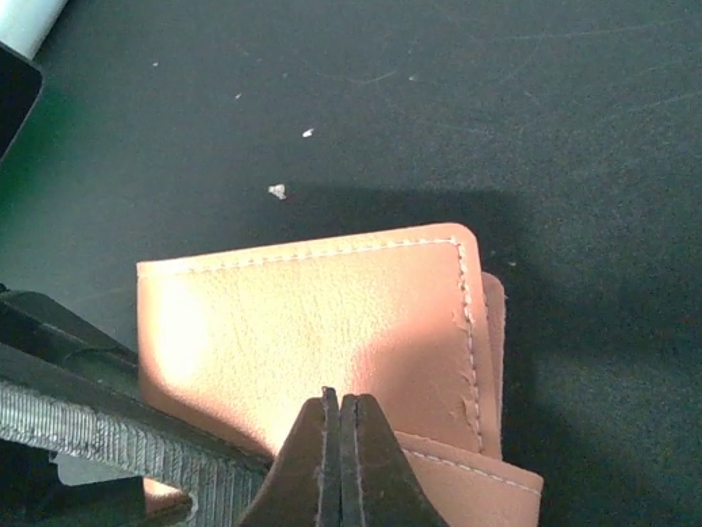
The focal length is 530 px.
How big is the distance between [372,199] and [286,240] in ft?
0.090

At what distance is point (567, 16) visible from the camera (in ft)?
0.371

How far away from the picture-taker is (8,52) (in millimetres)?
107

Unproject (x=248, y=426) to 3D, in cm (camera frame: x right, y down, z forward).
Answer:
(-2.1, 3.3, 10.8)

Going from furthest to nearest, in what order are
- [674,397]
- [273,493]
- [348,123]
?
[348,123] > [674,397] > [273,493]

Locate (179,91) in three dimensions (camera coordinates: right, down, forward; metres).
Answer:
(-0.059, -0.059, 0.176)

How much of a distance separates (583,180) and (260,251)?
0.067 metres

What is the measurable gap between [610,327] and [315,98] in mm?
93

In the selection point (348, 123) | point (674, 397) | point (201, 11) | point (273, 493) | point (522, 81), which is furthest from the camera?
point (201, 11)

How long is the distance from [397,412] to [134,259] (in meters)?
0.115

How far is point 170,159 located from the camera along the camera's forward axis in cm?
17.4

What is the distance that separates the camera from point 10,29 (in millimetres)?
197

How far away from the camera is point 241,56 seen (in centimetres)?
16.2

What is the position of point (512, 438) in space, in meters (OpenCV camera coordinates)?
(0.032, 0.035, 0.109)

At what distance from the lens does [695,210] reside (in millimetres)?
98

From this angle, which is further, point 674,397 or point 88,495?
point 88,495

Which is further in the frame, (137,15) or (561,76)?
(137,15)

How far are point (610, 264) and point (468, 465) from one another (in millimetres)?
46

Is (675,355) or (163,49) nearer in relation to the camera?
(675,355)

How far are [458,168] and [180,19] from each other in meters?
0.122

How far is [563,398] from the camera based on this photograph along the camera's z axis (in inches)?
4.14

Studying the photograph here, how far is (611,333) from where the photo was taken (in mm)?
102

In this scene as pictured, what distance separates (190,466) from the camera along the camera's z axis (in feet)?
0.334
